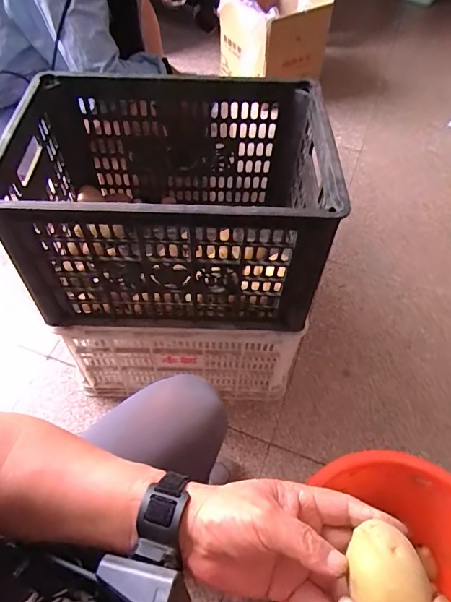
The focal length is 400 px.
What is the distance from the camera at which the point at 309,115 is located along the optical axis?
2.305 ft

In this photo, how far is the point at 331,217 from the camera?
518mm

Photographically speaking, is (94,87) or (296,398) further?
(296,398)

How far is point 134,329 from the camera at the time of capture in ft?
2.460

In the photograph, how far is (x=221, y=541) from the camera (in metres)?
0.285

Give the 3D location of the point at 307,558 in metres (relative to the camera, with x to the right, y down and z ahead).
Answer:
(0.056, 0.175, 0.275)

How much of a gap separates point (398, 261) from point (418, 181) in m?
0.451

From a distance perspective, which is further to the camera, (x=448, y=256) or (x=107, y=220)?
(x=448, y=256)

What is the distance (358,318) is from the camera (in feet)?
3.819

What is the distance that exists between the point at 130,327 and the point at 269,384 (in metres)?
0.383

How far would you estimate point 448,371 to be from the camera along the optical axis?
107.8 cm

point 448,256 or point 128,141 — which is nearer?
point 128,141

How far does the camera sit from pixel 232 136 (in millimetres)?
770

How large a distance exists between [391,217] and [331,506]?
1.246m

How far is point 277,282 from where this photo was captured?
64.3 centimetres

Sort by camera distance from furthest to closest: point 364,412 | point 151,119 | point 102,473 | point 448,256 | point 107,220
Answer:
point 448,256 > point 364,412 > point 151,119 > point 107,220 > point 102,473

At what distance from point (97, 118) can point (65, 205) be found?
0.344m

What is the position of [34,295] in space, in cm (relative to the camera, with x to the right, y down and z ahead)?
(-32.6, -0.9, 67.9)

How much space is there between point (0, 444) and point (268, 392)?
707mm

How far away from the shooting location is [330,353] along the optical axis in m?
1.093

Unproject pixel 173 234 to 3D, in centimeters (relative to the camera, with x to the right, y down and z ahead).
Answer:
(-7.2, -9.2, 55.5)

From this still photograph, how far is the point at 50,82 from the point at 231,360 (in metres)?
0.624

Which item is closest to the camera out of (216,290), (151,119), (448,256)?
(216,290)
